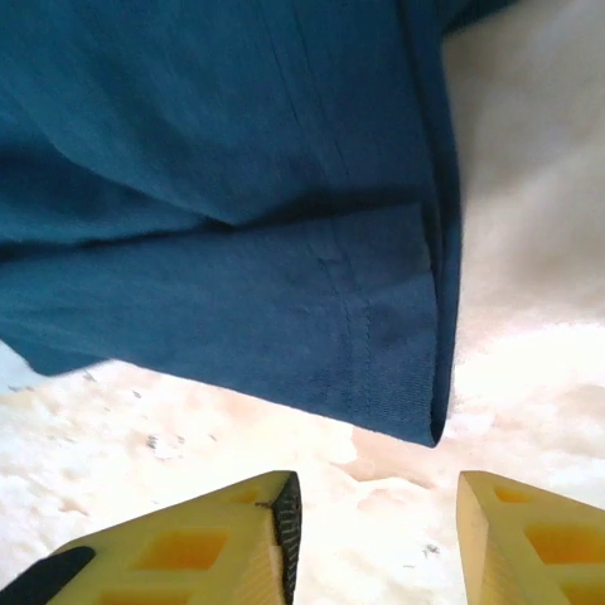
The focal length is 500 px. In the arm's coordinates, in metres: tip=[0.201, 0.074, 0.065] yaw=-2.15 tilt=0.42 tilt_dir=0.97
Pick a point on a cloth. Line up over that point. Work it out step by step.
Cloth: pixel (216, 183)
Spot straight below the gripper: (454, 359)
Gap right in the picture ≈ -0.056 m
Gap up in the picture ≈ 0.048 m
Picture right, in the arm's axes = (cos(yaw), sin(yaw)) = (cos(-2.15), sin(-2.15)) = (-0.547, -0.837)
Picture up, in the arm's axes = (-sin(yaw), cos(yaw)) = (0.837, -0.547)
Move = gap right × picture right + gap up × picture up = -0.056 × (-0.547, -0.837) + 0.048 × (0.837, -0.547) = (0.071, 0.021) m
Goal = tip + move = (0.201, 0.074) + (0.071, 0.021) = (0.272, 0.095) m
Distance to move = √(0.071² + 0.021²) = 0.074 m
Lined up before moving (within 0.02 m)? 0.074 ≥ 0.02, so no
